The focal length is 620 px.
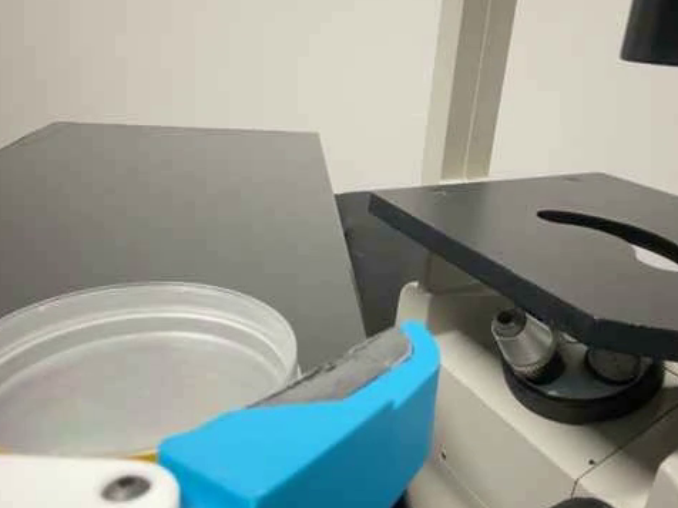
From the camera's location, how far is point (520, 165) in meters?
1.049

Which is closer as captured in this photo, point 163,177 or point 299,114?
point 163,177

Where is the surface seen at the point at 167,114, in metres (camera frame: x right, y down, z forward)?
(-0.267, -0.218, 0.980)

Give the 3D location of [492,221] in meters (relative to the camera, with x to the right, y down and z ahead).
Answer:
(0.074, -0.016, 0.297)

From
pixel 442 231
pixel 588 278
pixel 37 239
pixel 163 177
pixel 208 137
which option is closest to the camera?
pixel 588 278

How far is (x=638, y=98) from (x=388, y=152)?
0.412m

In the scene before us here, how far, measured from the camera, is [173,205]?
14.83 inches

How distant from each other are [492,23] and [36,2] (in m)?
0.789

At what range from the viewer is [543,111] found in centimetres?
101.2

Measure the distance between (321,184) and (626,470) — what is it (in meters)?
0.263

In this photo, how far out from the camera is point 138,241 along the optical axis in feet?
1.041

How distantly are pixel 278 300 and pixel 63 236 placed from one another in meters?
0.131

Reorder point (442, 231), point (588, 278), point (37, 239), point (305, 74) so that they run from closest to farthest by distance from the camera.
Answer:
point (588, 278) → point (442, 231) → point (37, 239) → point (305, 74)

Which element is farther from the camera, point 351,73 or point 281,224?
point 351,73

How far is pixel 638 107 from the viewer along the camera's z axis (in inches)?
39.58

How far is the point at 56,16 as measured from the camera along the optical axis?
3.021 feet

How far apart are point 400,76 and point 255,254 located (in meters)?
0.736

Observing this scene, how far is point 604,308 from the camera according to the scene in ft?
0.696

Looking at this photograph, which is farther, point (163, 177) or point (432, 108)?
point (163, 177)

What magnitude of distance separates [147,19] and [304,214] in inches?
27.27

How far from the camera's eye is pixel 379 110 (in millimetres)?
993

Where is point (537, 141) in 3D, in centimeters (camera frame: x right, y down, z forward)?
(33.2, -18.8, 103.2)

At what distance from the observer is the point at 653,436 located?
27.1 cm
